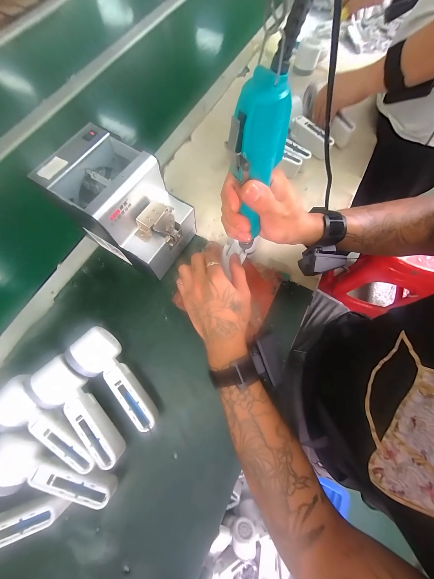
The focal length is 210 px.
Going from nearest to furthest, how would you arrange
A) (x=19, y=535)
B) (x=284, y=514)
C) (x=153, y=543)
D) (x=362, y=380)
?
(x=284, y=514), (x=19, y=535), (x=153, y=543), (x=362, y=380)

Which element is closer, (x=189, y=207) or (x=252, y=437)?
(x=252, y=437)

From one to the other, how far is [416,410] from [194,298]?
0.868 feet

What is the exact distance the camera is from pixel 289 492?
22.0 cm

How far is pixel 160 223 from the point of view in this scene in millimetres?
320

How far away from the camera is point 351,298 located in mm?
946

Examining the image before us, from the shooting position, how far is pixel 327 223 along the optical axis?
27.6 cm

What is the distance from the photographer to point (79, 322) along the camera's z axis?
13.62 inches

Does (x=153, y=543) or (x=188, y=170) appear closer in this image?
(x=153, y=543)

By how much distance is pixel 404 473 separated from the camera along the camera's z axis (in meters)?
0.192

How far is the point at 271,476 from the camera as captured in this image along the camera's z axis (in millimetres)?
226

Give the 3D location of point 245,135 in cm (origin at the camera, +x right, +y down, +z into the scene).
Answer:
(2.2, -11.8, 15.7)

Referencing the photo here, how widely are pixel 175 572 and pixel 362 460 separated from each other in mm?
297

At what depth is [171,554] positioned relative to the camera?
0.860 feet

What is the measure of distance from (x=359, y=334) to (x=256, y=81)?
1.493 feet

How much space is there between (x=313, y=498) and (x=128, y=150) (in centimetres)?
49.1

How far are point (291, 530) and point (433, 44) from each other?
0.655m

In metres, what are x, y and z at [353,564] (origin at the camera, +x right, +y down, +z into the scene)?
(0.121, 0.245, 0.183)

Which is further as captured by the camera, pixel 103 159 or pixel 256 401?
pixel 103 159

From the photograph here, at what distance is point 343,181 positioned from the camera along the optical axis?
453 millimetres

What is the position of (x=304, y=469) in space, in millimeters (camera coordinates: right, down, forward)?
(100, 207, 236)

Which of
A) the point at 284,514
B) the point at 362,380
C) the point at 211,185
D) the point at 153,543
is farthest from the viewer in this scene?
the point at 211,185

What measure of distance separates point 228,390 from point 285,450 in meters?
0.091
